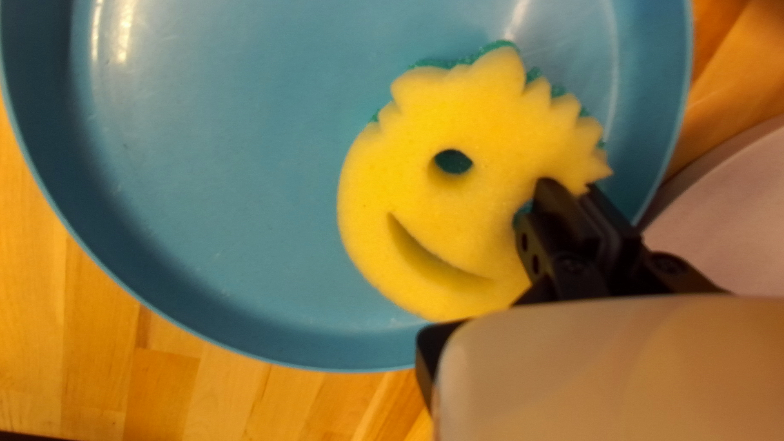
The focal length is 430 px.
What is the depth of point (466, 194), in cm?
15.0
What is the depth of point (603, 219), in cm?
12.4
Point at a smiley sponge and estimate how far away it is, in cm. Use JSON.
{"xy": [475, 134], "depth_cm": 14.0}
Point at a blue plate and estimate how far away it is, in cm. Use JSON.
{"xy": [192, 104], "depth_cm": 17.5}
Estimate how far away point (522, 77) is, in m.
0.13
